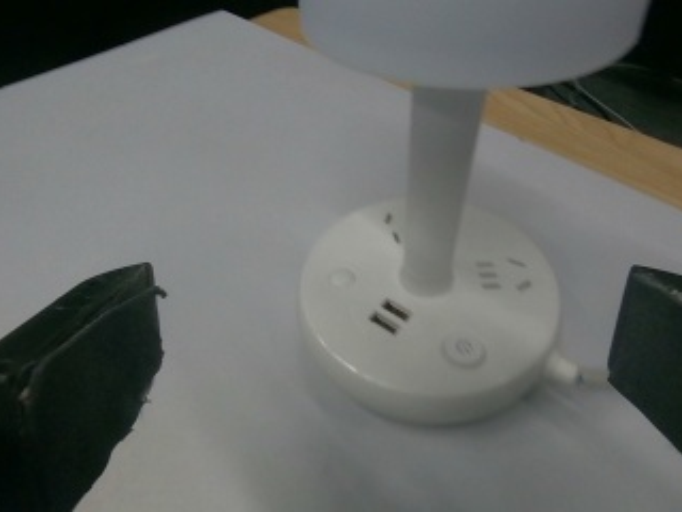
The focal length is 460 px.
Prompt: Depth of the lamp at x=431, y=310 from the viewer? In centimetres, please. No need to be exact. Leave out the unit.
Response: 20

Prompt: i need the depth for point x=320, y=406
In centimetres, please. No need to be exact. Leave out the unit.
Response: 20

Prompt: depth from camera for point x=529, y=325
In centimetres, please. No need to be exact. Leave out the unit.
Response: 19

Prompt: Tell me which of point x=280, y=30 and point x=305, y=203 sits nearer to the lens.
Response: point x=305, y=203

